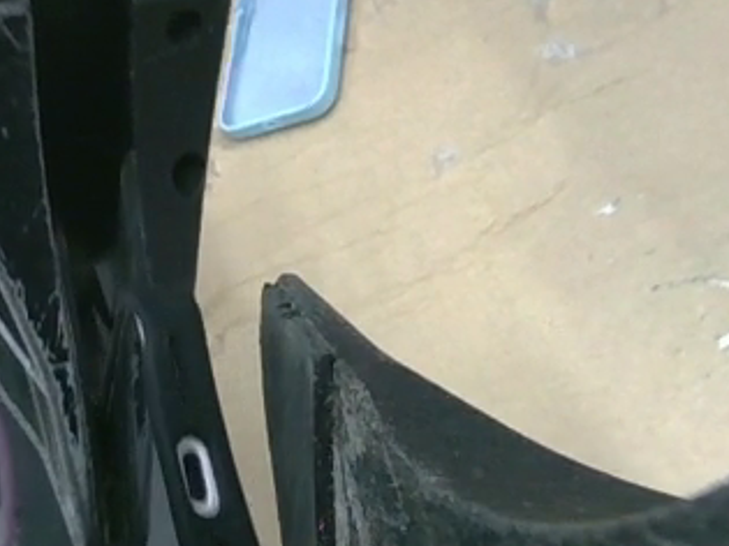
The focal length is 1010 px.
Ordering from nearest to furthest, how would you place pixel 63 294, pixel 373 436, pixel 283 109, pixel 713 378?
1. pixel 373 436
2. pixel 63 294
3. pixel 713 378
4. pixel 283 109

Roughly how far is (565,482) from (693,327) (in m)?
0.328

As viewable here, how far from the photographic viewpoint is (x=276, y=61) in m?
0.572

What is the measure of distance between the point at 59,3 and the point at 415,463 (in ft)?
0.459

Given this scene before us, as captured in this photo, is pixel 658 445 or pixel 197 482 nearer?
pixel 197 482

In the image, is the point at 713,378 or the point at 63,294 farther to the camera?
the point at 713,378

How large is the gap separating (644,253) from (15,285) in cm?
27.7

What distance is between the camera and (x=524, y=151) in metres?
0.461

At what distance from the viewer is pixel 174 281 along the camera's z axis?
21.2 centimetres

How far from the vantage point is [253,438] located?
478 millimetres

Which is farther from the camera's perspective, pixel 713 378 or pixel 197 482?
pixel 713 378

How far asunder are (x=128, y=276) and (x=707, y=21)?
312 mm

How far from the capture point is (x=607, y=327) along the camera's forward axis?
1.340ft

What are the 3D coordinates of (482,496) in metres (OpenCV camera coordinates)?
(0.007, 0.015, 0.072)

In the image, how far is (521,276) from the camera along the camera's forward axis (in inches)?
17.20

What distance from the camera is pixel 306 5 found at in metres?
0.577

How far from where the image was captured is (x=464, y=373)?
17.04 inches

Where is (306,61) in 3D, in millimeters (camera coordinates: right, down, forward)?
(-33, -117, 556)

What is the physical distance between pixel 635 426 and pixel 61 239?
247mm

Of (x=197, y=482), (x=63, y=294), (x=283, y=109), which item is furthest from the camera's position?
(x=283, y=109)

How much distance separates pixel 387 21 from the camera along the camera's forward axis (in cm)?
54.2

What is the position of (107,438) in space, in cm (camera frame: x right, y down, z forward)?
(-5.4, 3.5, 20.8)
